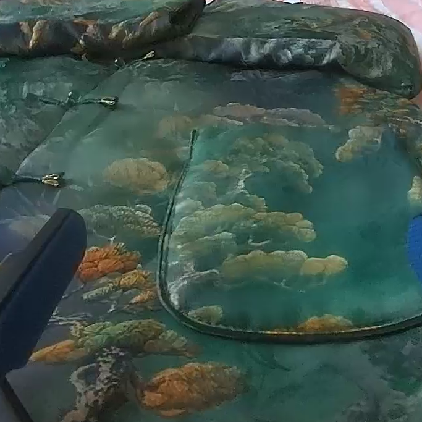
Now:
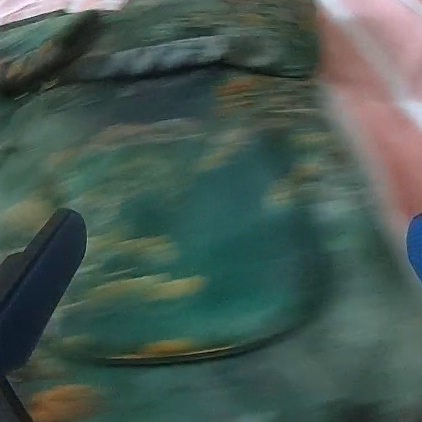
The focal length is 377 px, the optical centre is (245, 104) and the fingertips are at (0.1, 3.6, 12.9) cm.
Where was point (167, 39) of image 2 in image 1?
[276, 35]
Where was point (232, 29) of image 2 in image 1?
[346, 38]
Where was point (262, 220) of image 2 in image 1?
[406, 210]
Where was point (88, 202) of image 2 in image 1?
[213, 170]
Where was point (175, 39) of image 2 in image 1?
[285, 37]
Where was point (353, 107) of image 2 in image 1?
out of view
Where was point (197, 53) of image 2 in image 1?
[312, 53]
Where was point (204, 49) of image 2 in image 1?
[320, 51]
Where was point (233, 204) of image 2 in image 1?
[372, 192]
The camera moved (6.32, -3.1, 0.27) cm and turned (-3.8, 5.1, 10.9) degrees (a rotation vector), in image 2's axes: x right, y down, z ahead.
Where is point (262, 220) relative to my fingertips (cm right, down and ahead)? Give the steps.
Same point in image 1: (406, 210)
Lens distortion: too large to triangulate
Depth by eye ~ 18.6 cm
Right of the camera ~ 0.9 cm
Down from the camera ~ 5.9 cm
From the fingertips = (right, down, depth) - fingertips = (0.9, 5.9, 18.6) - (0.1, 3.6, 12.9) = (0.8, 2.3, 5.7) cm
Would closing now pinch that exact spot? no
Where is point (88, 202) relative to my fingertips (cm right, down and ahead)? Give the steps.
Same point in image 1: (213, 170)
Lens distortion: too large to triangulate
Depth by eye ~ 20.6 cm
Right of the camera ~ -9.3 cm
Down from the camera ~ 5.8 cm
From the fingertips = (right, down, depth) - fingertips = (-9.3, 5.8, 20.6) - (0.1, 3.6, 12.9) = (-9.4, 2.2, 7.7) cm
Would closing now pinch that exact spot? no
